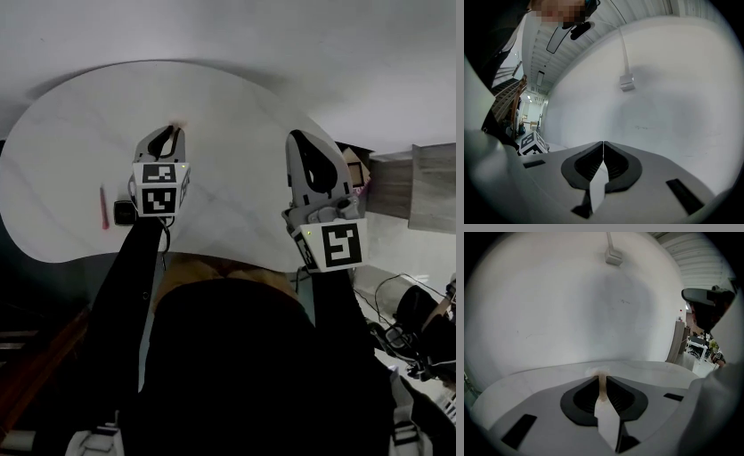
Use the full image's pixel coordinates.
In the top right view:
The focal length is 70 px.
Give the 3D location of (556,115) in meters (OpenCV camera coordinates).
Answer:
(-0.930, 0.097, 1.128)

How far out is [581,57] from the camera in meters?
1.037

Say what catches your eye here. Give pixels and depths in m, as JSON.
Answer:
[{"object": "wall", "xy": [603, 118], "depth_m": 0.464}]

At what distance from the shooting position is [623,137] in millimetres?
355

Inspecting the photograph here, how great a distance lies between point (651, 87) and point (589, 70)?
688mm

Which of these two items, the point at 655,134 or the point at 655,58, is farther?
the point at 655,58

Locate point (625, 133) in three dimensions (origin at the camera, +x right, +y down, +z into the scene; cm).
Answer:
(12.0, 12.9, 35.4)

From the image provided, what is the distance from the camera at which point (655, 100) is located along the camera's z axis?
294 mm

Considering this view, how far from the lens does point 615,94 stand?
1.463ft

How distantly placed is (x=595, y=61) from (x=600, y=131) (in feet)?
2.564

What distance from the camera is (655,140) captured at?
0.845ft

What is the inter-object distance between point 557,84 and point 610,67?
6.394ft

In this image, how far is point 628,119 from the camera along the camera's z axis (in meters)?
0.360

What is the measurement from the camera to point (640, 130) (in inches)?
12.21

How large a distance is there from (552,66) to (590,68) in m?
1.929

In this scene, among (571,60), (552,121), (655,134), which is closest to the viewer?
(655,134)

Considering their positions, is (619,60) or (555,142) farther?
(555,142)

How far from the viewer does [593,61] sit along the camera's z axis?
2.382ft
